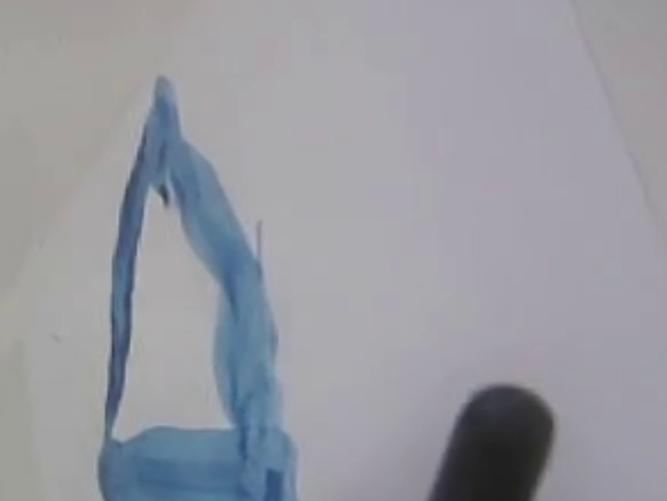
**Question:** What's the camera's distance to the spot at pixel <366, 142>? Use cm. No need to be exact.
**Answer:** 26 cm

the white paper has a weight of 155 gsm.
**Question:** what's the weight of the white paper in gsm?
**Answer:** the white paper is 155 gsm.

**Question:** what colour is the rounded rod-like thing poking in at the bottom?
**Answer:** black or very dark grey

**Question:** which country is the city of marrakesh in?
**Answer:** morocco

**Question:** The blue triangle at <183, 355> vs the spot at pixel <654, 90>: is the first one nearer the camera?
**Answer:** no

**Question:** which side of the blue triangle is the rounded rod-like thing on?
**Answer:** the rod-like thing is to the right of the blue triangle.

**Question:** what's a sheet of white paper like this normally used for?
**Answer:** writing or drawing on

